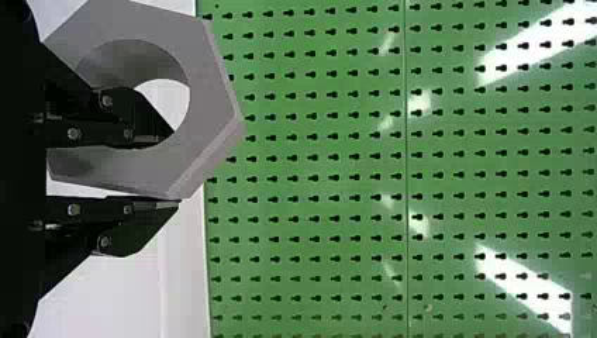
estimated depth of the spot at pixel 192,211	65.6 cm
the spot at pixel 313,320 distance from viewpoint	72.5 cm
the spot at pixel 573,203 z distance from camera	67.8 cm
the spot at pixel 189,259 depth estimate	64.5 cm
estimated depth of the spot at pixel 435,45	66.9 cm
the spot at pixel 368,178 distance from viewpoint	69.2 cm
distance the spot at pixel 242,23 to the spot at pixel 368,178	44.9 cm
sensor-to-spot at pixel 242,23 distance	68.0 cm
